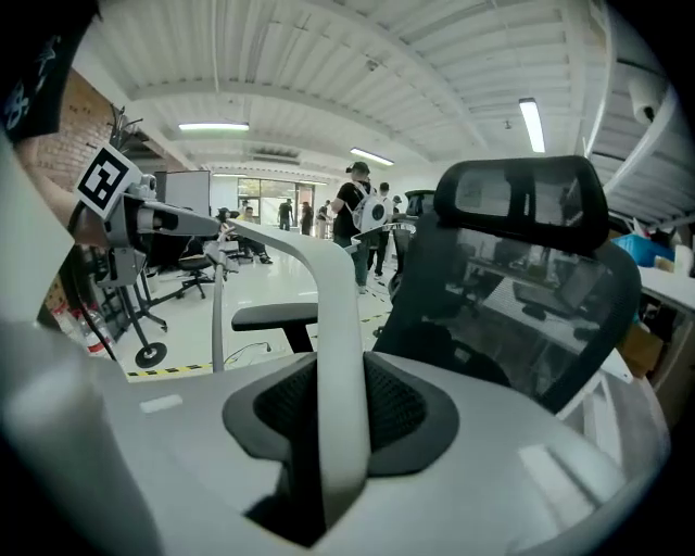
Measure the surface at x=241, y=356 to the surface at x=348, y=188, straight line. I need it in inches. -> Straight line: 66.6 in.
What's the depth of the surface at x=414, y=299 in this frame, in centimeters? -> Close to 35.6 cm.
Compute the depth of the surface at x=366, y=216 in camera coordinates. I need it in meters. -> Maybe 1.548 m.
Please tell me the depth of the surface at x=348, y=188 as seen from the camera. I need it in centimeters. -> It's 151.9 cm away.
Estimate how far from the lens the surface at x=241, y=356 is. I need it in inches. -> It's roughly 35.9 in from the lens.
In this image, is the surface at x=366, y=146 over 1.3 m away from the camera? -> Yes
